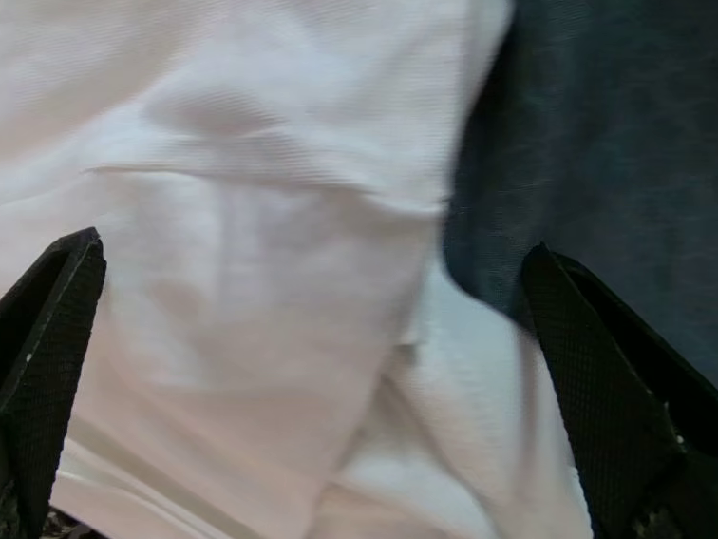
<question>What's the depth to the surface at (366,319)?</question>
<answer>111 mm</answer>
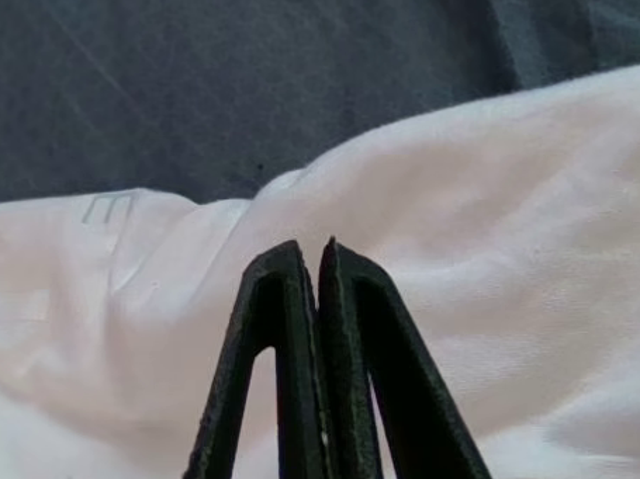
<question>What's the depth to the surface at (637,330)?</question>
<answer>172 mm</answer>
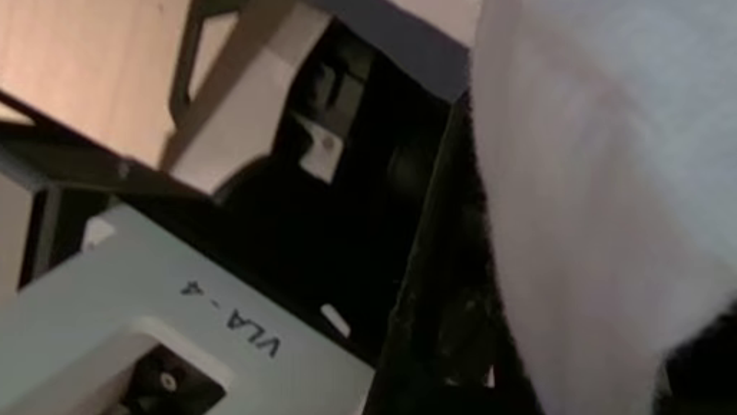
<question>What's the depth to the surface at (115,84)?</question>
<answer>1324 mm</answer>
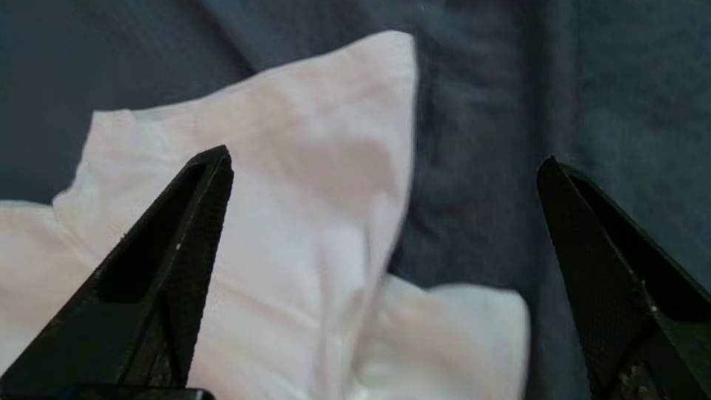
<question>What's the depth to the bed located at (645,49)?</question>
<answer>169 mm</answer>
